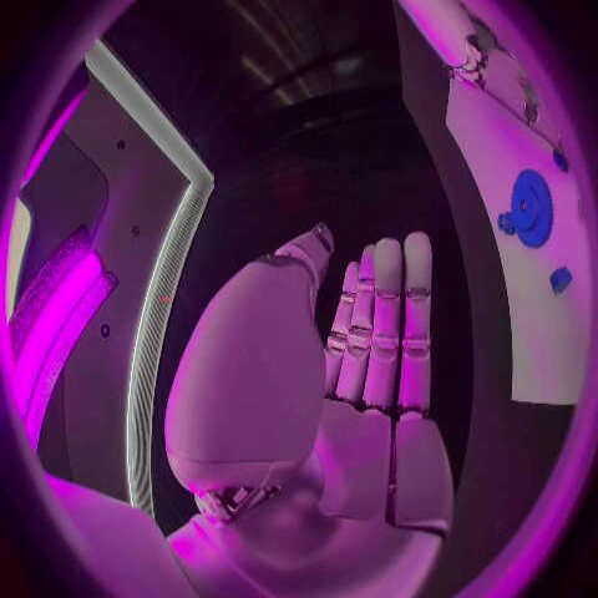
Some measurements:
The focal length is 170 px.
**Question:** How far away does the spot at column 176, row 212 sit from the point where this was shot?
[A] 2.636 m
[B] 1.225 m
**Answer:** [B]

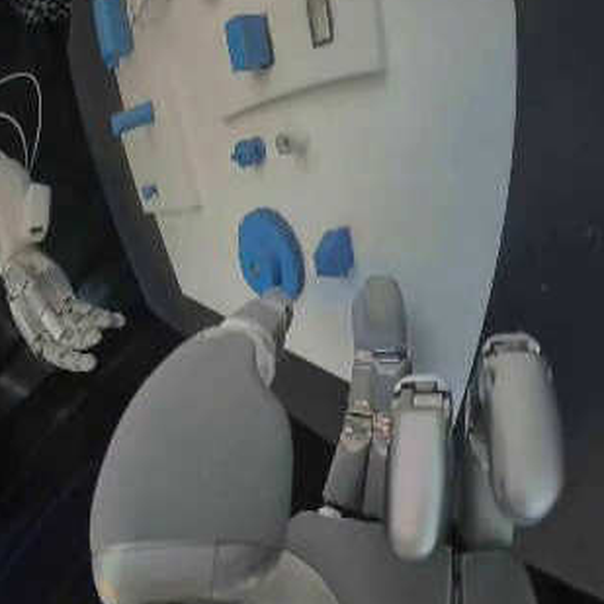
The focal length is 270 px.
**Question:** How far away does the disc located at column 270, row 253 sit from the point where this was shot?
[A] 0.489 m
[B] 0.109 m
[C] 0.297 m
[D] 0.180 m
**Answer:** [D]

